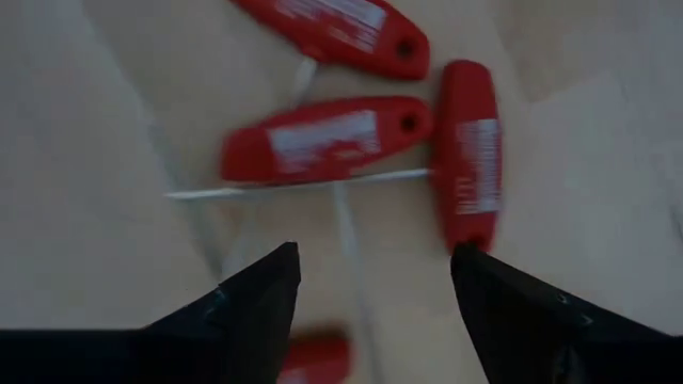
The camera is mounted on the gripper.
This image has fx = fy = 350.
The surface at (312,173) lies at roughly 11.6 cm from the camera.
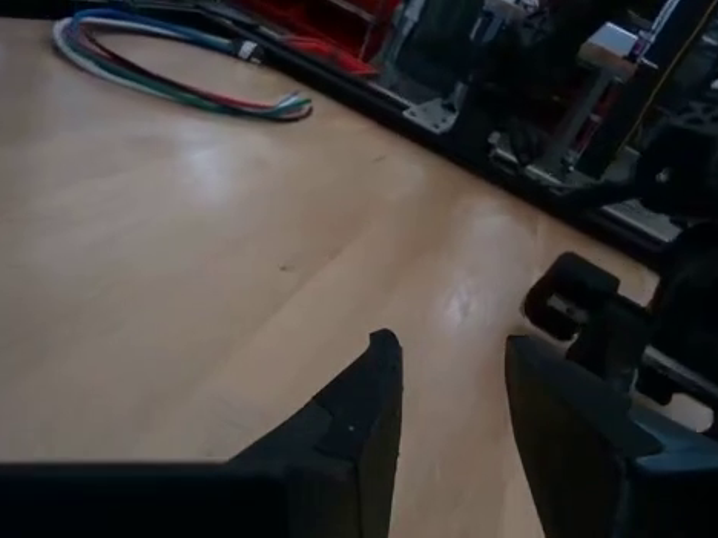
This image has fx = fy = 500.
The surface at (49,367) lies at roughly 18.4 cm from the camera.
